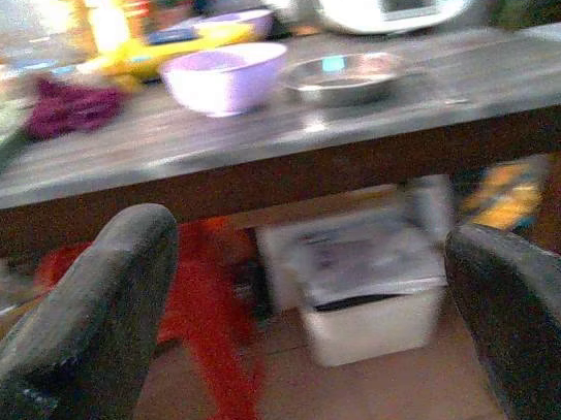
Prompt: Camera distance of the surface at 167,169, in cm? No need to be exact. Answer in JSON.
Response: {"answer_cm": 43}

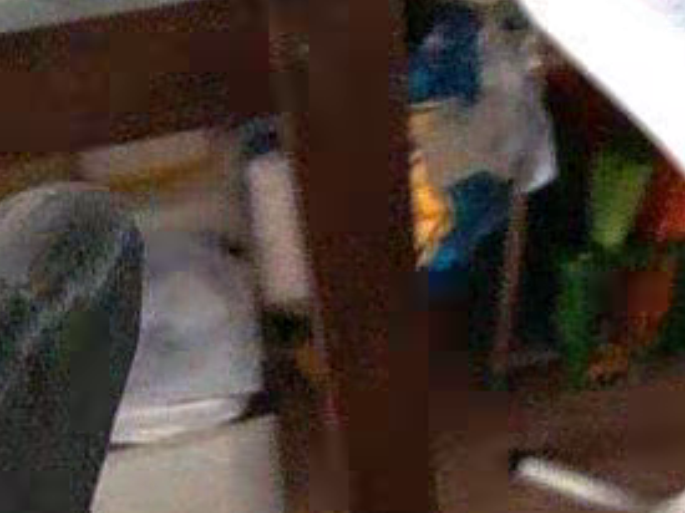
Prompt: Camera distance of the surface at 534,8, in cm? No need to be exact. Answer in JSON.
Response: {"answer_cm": 42}

